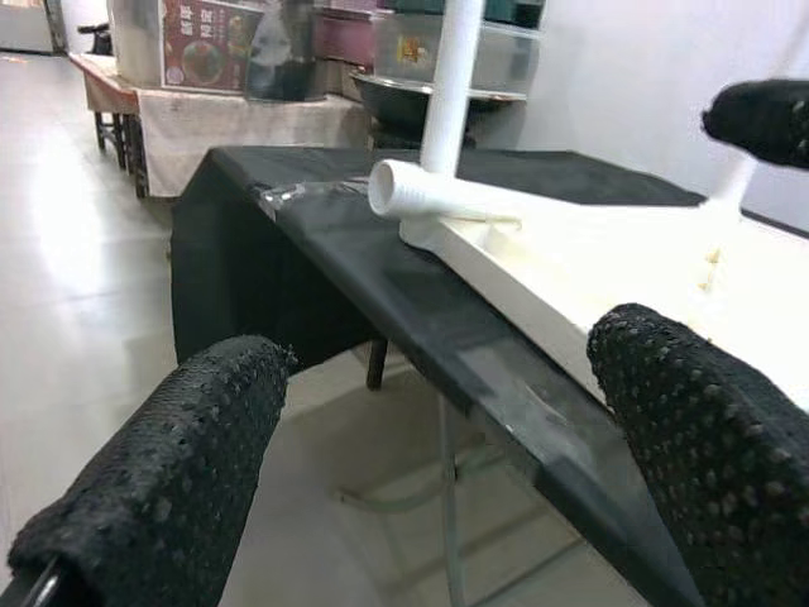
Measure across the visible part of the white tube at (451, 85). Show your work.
True size ≈ 3.1 cm
Endpoints: (435, 83), (468, 88)
Apparent size = √((468 - 435)² + (88 - 83)²) = 33 px
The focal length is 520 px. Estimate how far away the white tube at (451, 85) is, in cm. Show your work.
Depth = focal length × true size / apparent size = 520 × 3.1 / 33 = 48.8 cm
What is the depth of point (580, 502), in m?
0.255
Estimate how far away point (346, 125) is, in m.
1.370
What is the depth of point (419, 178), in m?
0.436
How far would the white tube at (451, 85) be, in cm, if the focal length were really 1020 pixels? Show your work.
Depth = focal length × true size / apparent size = 1020 × 3.1 / 33 = 95.8 cm
